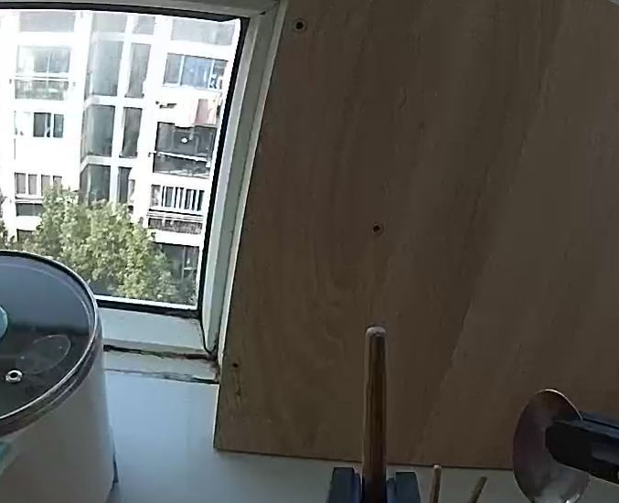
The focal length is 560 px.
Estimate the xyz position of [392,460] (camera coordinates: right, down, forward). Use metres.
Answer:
(0.071, 0.181, 0.465)

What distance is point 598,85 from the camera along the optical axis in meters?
0.35

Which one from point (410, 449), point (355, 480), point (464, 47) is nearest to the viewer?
point (355, 480)

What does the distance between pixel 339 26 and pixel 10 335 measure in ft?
0.88

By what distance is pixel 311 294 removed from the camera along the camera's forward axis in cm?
39.8

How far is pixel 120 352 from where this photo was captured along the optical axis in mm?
516

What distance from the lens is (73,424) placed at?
0.29m

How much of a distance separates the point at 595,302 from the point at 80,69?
1.529ft

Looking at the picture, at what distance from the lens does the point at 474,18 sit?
335 millimetres

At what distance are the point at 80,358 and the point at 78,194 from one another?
0.24m

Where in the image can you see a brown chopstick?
(371, 408)

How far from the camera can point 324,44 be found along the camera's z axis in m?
0.34

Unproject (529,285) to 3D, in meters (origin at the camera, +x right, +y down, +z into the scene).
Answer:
(0.168, 0.023, 0.409)

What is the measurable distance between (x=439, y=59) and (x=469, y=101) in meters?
0.04

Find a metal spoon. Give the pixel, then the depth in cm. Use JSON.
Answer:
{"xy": [544, 456], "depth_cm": 19.7}

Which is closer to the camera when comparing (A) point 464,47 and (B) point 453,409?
(A) point 464,47

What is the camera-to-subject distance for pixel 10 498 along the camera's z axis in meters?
0.26

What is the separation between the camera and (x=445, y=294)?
40.6 cm

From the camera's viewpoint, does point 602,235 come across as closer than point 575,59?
No
